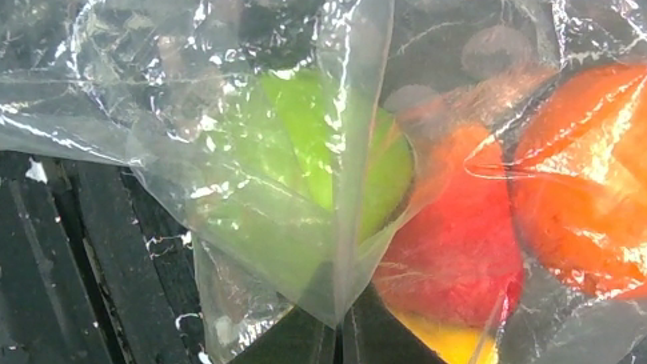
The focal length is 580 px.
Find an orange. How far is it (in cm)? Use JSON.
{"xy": [631, 174], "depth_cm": 17.8}
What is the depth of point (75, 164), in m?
0.277
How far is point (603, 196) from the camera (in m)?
0.181
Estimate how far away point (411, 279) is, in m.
0.203
